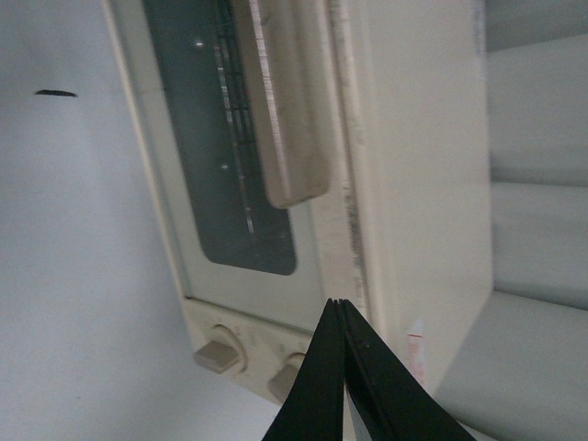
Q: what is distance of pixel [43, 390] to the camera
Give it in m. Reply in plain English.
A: I'd estimate 0.244 m.
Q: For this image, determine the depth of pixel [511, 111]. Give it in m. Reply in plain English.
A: 0.278 m or so.
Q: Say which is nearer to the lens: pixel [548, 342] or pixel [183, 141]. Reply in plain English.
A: The closer one is pixel [183, 141].
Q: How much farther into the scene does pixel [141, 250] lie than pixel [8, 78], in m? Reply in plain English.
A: My estimate is 0.066 m.
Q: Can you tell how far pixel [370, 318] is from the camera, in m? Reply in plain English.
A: About 0.169 m from the camera.
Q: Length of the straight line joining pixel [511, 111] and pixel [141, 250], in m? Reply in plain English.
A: Roughly 0.309 m in a straight line.
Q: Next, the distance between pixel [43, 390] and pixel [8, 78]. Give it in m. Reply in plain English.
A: I get 0.204 m.
